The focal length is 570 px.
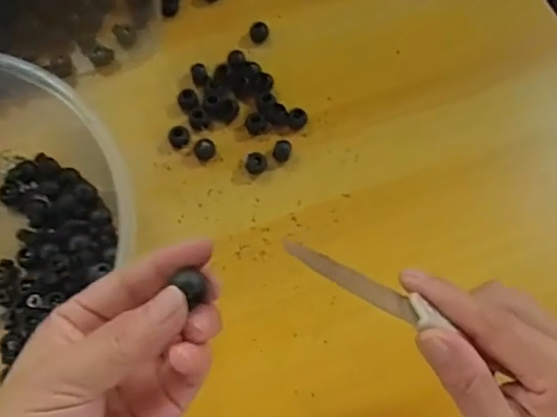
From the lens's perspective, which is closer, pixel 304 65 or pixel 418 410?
pixel 418 410

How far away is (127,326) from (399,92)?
310 millimetres

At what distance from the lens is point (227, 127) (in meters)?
0.422

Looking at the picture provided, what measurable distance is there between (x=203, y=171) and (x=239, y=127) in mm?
43

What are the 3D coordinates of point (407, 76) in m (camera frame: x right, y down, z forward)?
(0.102, -0.104, 0.450)

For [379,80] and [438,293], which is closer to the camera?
[438,293]

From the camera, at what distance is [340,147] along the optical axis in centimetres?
41.6

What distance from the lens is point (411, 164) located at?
1.386ft

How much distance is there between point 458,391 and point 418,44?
305mm

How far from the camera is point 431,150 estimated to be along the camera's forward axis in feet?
1.409

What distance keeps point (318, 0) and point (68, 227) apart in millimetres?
277

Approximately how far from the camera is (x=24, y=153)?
16.10 inches

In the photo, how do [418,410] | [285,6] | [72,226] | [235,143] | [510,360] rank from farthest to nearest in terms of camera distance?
[285,6], [235,143], [72,226], [418,410], [510,360]

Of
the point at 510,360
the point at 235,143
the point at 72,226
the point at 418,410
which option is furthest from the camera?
the point at 235,143

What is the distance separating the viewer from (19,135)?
0.412 m

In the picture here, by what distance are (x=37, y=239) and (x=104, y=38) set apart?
0.571 feet

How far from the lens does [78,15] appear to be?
0.455m

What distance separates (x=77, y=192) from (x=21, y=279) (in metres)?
0.066

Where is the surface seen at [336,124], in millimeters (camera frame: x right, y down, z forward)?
(43, -63, 427)

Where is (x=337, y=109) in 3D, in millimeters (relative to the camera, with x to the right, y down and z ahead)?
(45, -76, 435)

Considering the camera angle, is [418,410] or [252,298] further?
[252,298]

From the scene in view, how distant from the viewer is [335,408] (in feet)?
1.135

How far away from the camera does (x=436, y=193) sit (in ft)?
1.386
